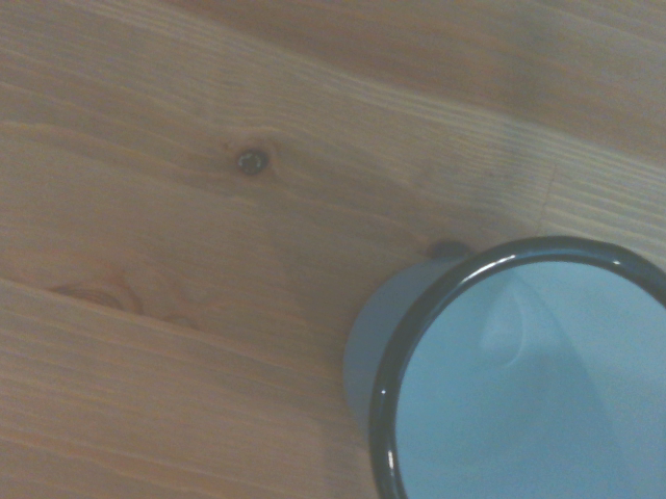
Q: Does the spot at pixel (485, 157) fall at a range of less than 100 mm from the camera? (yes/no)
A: no
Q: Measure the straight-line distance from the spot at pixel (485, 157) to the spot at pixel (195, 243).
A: It's about 108 mm.
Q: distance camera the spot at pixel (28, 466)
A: It's roughly 208 mm from the lens.
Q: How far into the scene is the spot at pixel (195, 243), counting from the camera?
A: It's about 215 mm away.
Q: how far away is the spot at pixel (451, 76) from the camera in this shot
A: Approximately 227 mm.
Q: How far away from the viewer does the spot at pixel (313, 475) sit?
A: I'd estimate 220 mm.
